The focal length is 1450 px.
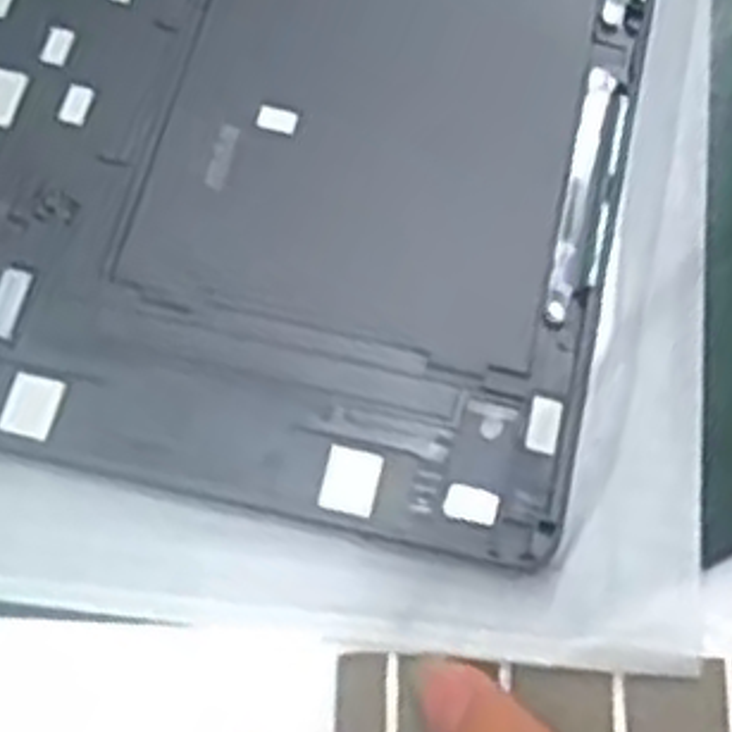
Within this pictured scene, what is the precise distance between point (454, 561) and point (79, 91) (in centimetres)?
13.5

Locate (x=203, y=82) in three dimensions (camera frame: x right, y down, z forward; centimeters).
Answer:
(-3.7, -6.5, 33.1)

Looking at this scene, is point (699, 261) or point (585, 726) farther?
point (699, 261)

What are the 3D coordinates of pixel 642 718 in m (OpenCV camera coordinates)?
(0.052, 0.066, 0.280)

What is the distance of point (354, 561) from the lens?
28.9cm

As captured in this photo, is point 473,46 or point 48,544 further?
point 473,46

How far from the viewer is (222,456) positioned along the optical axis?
0.298 metres

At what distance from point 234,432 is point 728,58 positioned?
148mm

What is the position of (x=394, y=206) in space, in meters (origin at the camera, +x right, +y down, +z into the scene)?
(0.006, -0.036, 0.324)

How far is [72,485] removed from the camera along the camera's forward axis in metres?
0.294

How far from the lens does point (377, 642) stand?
284 mm

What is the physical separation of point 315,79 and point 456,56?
0.113ft

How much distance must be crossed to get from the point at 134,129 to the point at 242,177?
0.027m

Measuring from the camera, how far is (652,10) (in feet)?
1.114

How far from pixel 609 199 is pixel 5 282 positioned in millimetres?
131

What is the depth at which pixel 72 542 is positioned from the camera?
0.289 m

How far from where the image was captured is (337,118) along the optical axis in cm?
32.9

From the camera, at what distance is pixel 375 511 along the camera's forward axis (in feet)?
0.965

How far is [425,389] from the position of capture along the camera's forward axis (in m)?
0.305

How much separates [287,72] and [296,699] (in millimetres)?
139
